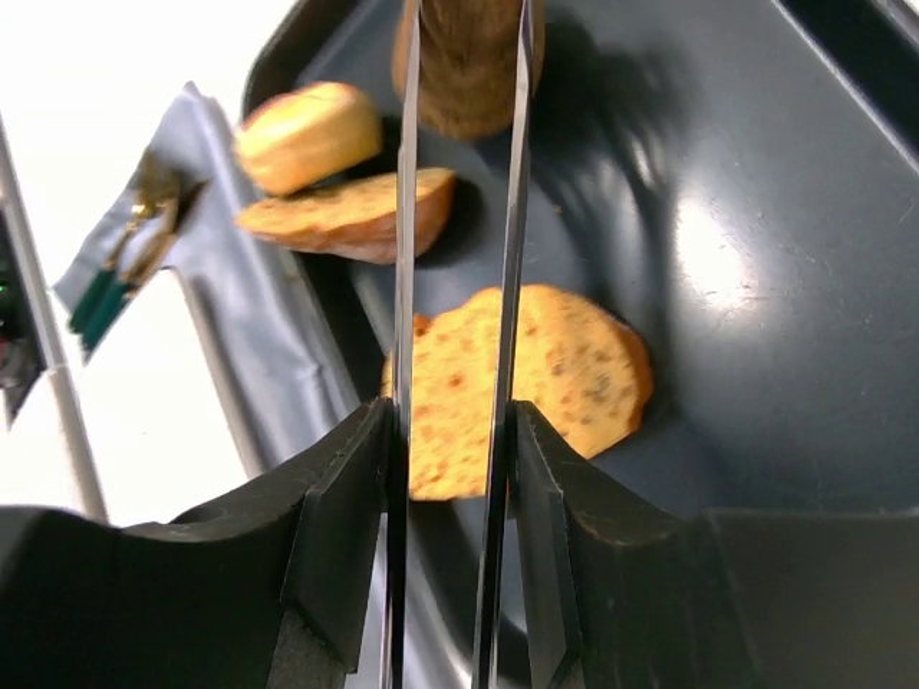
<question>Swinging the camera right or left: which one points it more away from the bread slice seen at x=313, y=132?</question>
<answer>right</answer>
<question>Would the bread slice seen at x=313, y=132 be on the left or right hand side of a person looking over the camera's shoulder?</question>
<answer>left</answer>
